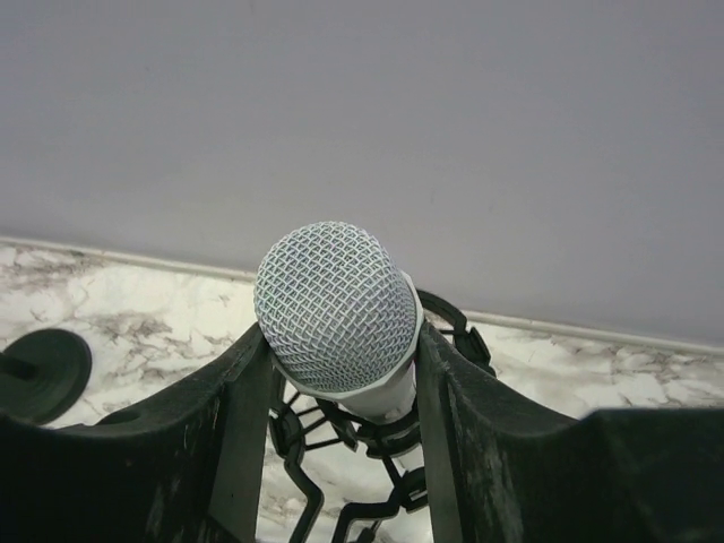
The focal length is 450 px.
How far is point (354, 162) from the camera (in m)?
0.332
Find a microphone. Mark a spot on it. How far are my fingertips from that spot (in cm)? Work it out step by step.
Where the fingertips would meet: pixel (346, 332), depth ≈ 14.9 cm
Microphone: pixel (337, 310), depth ≈ 12.2 cm
Forward = object depth - fingertip depth = 12.2 - 14.9 = -2.7 cm
Right of the fingertips ≈ -0.1 cm
Down from the fingertips ≈ -1.0 cm
Total distance = √(forward² + right² + down²) = √((-2.7)² + (-0.1)² + (-1.0)²) = 2.9 cm
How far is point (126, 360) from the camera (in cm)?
48.8
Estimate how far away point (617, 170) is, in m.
0.286
